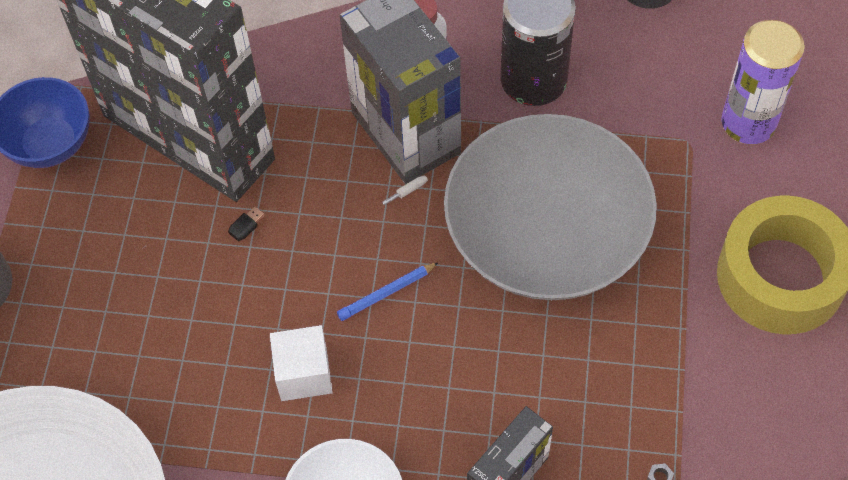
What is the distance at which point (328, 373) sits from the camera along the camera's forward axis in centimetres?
121.9

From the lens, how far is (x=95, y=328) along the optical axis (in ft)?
4.233

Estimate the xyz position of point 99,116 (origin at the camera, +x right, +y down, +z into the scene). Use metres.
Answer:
(-0.319, -0.121, 1.399)

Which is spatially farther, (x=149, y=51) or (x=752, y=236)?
(x=752, y=236)

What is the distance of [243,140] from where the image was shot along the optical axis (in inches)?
50.84

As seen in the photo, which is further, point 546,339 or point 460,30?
point 460,30

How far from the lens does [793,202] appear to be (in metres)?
1.281

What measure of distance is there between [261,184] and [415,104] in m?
0.196

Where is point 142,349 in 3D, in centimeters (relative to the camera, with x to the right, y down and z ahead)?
(-25.3, 9.8, 127.9)

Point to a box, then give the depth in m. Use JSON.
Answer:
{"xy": [178, 82], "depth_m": 1.206}

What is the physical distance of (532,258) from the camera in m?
1.308

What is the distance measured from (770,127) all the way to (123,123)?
0.618 meters

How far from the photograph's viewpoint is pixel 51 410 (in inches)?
48.28

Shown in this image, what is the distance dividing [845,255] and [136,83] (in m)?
0.647

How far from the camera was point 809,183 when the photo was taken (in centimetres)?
134.5

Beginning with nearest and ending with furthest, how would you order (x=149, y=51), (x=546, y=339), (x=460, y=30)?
(x=149, y=51) < (x=546, y=339) < (x=460, y=30)

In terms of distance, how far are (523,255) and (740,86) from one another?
0.823ft

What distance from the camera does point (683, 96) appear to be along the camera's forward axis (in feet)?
4.577

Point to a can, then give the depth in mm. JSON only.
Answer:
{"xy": [762, 81], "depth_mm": 1272}
